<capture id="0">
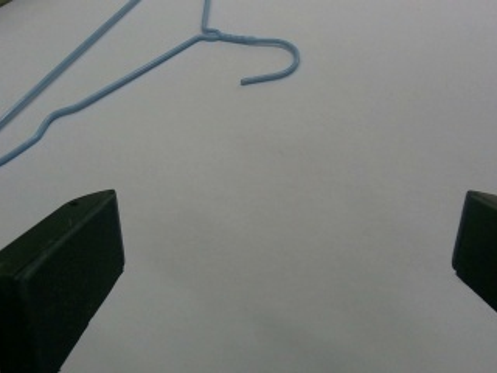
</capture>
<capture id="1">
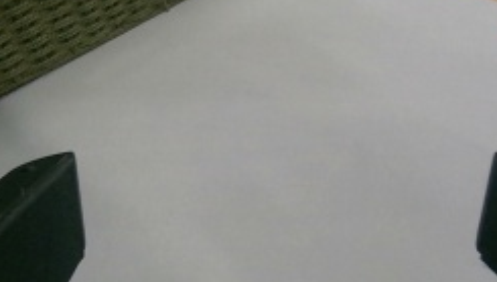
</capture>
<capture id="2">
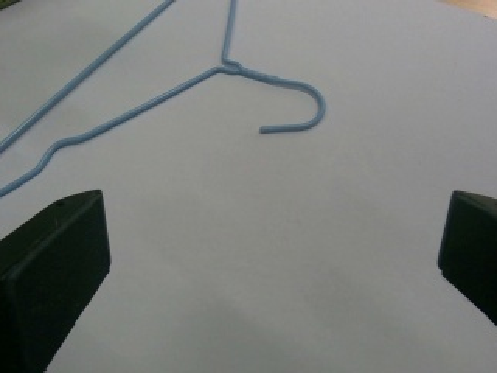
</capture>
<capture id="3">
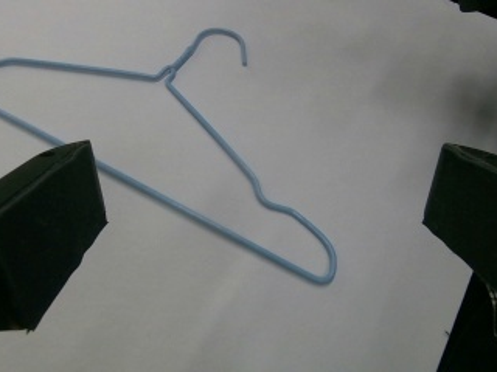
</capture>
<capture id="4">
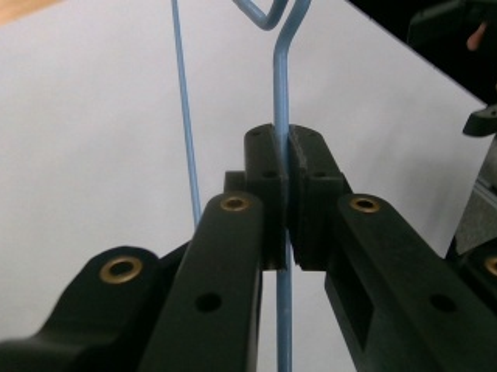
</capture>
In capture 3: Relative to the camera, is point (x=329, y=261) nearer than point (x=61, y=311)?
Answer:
no
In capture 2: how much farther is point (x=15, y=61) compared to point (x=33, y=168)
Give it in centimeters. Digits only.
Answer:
6.6
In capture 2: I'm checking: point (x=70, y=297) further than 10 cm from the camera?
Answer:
no
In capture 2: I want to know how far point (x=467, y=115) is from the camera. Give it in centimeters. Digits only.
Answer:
26.1
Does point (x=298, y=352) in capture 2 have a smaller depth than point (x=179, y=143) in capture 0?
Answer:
yes
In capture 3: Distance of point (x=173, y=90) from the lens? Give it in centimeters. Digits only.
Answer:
29.4
